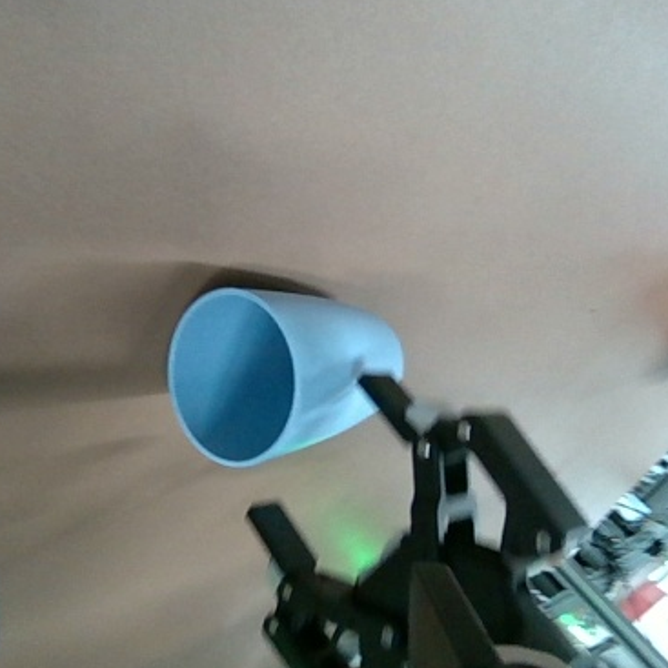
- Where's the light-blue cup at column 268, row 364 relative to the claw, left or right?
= right
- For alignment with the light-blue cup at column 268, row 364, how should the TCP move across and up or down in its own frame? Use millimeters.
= right 21, up 30
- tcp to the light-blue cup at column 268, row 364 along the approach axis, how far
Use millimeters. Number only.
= 202
